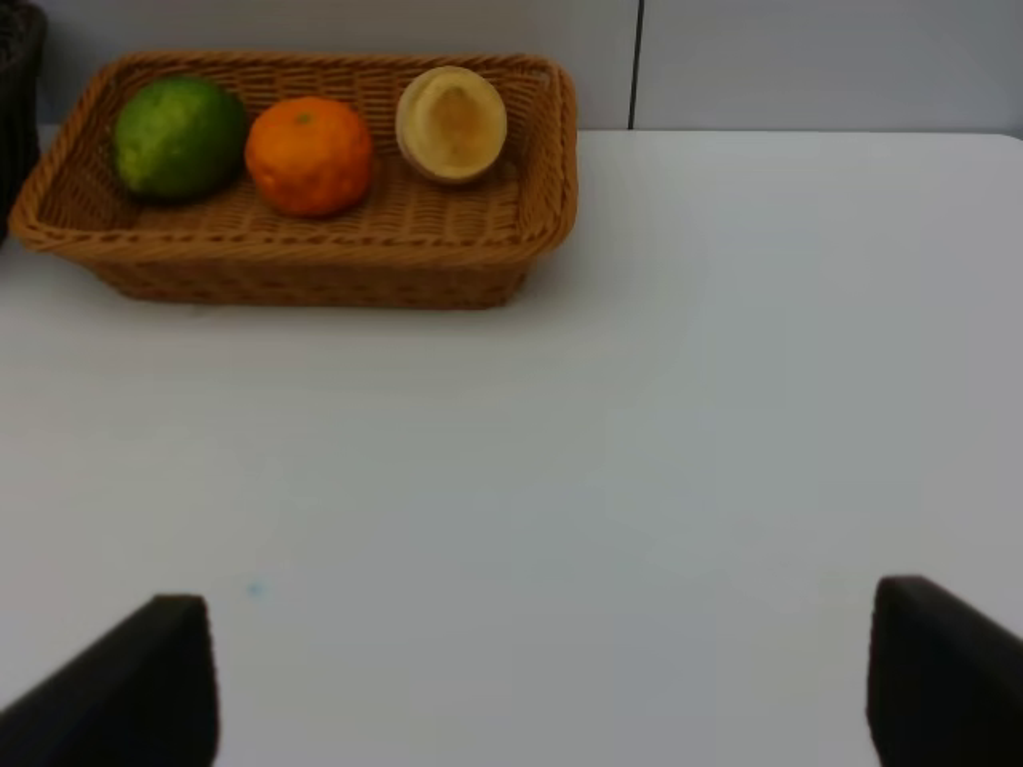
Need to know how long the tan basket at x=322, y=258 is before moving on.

32 cm.

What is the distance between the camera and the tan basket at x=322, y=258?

53 cm.

